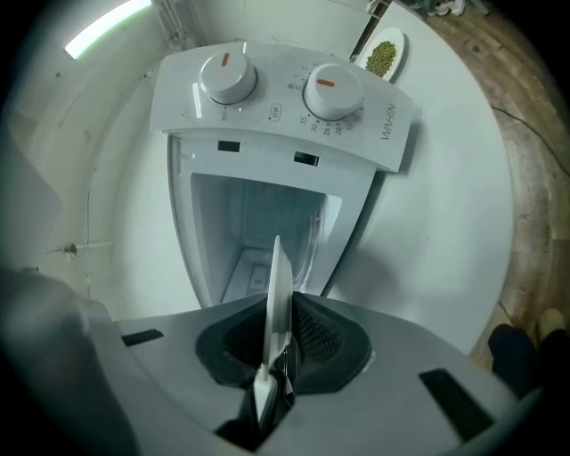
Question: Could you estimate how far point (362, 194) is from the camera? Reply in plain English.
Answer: From where the picture was taken, point (362, 194) is about 0.141 m away.

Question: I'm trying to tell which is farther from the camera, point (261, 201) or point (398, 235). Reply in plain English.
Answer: Measured from the camera, the farther of point (261, 201) and point (398, 235) is point (261, 201).

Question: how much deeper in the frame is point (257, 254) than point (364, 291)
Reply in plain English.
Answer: Subtracting the depth of point (364, 291) from that of point (257, 254) gives 0.329 m.

